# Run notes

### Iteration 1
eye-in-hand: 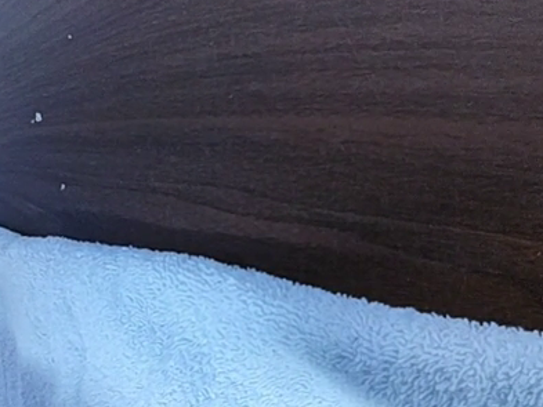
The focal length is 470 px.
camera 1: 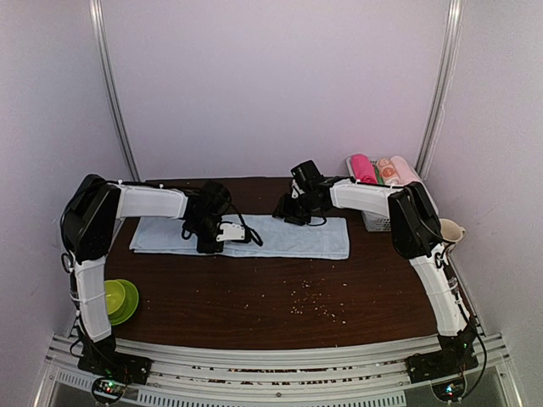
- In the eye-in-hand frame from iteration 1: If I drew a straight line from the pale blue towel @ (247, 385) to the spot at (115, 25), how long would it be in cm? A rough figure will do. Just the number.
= 17
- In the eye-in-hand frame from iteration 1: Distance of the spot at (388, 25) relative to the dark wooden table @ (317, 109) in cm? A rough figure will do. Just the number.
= 3

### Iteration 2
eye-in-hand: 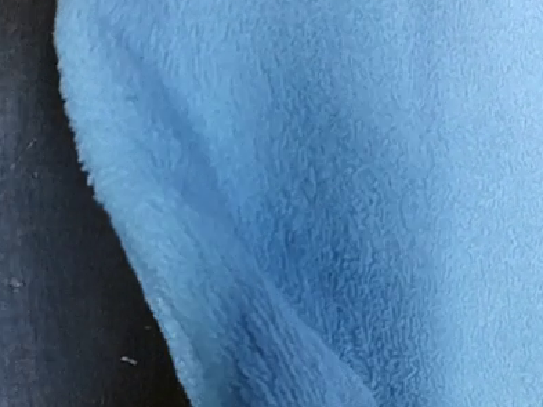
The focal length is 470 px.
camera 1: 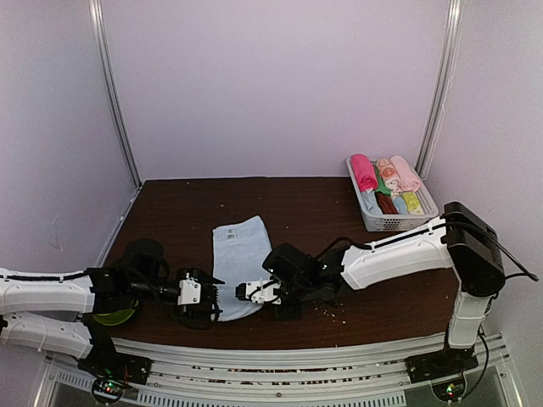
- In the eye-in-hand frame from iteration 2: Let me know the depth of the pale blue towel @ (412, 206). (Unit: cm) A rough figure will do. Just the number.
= 13
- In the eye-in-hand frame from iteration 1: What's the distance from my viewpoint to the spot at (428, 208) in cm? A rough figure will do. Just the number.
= 11
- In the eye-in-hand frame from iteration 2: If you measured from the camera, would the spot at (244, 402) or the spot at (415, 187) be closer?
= spot at (244, 402)
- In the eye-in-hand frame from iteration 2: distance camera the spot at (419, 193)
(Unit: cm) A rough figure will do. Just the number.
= 13
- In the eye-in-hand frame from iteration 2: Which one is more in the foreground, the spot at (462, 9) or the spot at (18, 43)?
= spot at (18, 43)
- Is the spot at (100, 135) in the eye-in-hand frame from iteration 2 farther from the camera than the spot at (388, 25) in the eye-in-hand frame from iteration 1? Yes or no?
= No
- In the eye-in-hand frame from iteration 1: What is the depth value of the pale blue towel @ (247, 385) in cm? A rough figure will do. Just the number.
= 13
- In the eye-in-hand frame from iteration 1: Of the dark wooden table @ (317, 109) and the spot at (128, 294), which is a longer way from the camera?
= spot at (128, 294)
